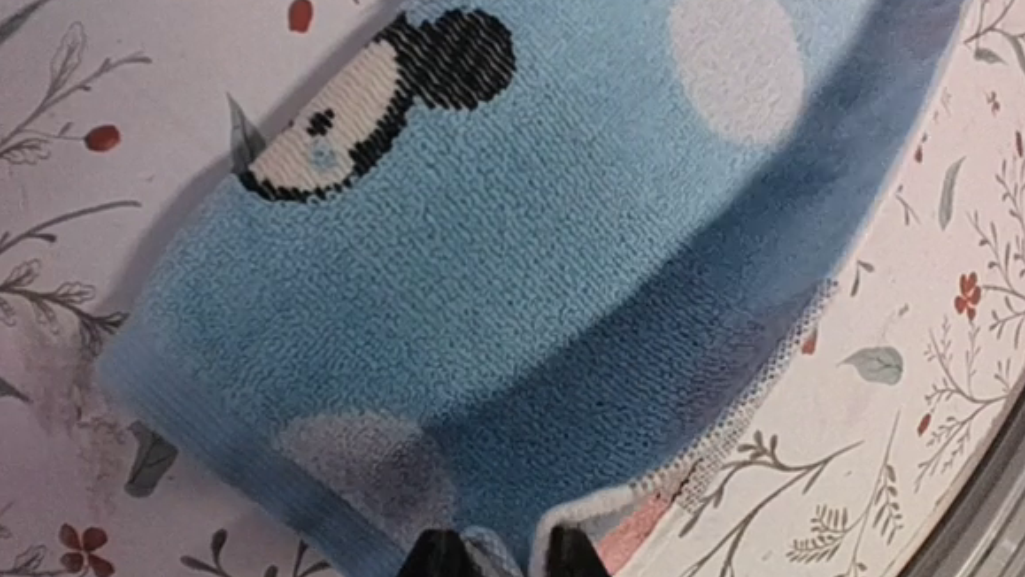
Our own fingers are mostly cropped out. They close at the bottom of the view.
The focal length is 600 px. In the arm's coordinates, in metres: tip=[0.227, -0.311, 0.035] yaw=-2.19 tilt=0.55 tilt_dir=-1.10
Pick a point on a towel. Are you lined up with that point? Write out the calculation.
Towel: pixel (519, 266)
Spot straight below the gripper: (502, 553)
Error right in the picture ≈ 0.010 m
Error up in the picture ≈ 0.049 m
Picture right, in the arm's axes = (cos(yaw), sin(yaw)) = (cos(-2.19), sin(-2.19)) = (-0.580, -0.814)
Picture up, in the arm's axes = (-sin(yaw), cos(yaw)) = (0.814, -0.580)
Move = error right · picture right + error up · picture up = 0.010 · (-0.580, -0.814) + 0.049 · (0.814, -0.580) = (0.034, -0.037) m
New position = tip + move = (0.227, -0.311) + (0.034, -0.037) = (0.261, -0.348) m
Distance to move = √(0.034² + (-0.037)²) = 0.050 m
Lined up (within 0.02 m)? 0.050 ≥ 0.02, so no
